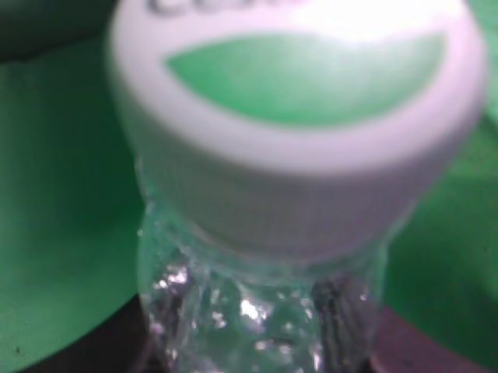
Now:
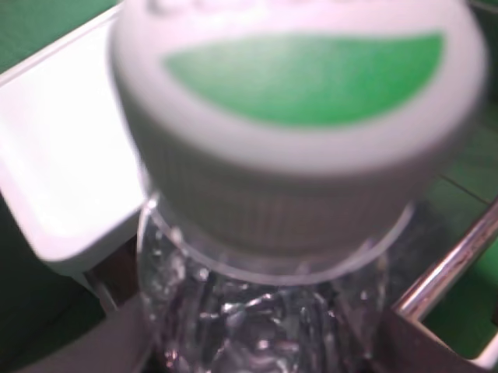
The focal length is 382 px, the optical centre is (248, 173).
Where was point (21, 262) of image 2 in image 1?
out of view
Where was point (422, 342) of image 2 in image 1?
on the gripper
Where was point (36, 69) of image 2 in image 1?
out of view
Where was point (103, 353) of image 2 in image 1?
on the gripper
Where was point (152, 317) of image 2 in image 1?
on the gripper
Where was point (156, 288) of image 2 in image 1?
on the gripper
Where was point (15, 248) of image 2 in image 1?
out of view
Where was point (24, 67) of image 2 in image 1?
out of view
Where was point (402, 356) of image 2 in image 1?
on the gripper
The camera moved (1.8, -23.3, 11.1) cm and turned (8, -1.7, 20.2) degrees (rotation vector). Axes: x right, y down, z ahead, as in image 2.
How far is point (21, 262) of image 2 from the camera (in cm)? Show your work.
Match in image 1: out of view, so can't triangulate
Depth by eye ~ 43.8 cm
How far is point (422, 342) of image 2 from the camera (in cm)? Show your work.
Match in image 1: it moves with the camera, so can't triangulate
Depth by eye ~ 7.0 cm
